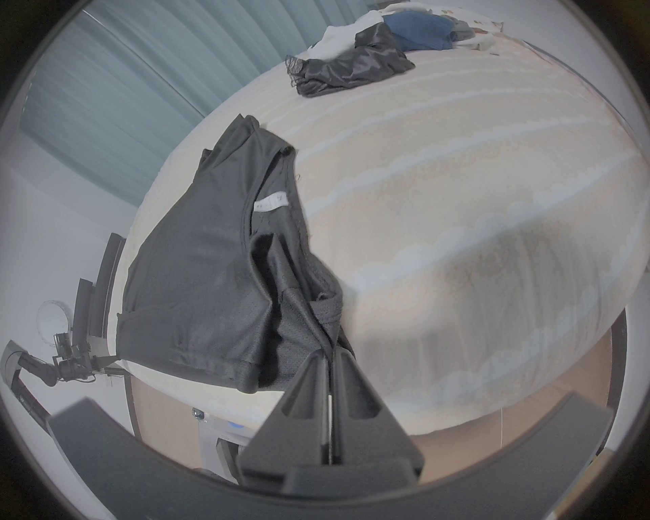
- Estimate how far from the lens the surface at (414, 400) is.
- 7.5cm
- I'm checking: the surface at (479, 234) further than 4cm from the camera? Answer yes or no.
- yes
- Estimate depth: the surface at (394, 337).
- 9.0cm
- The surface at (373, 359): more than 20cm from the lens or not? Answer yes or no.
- no
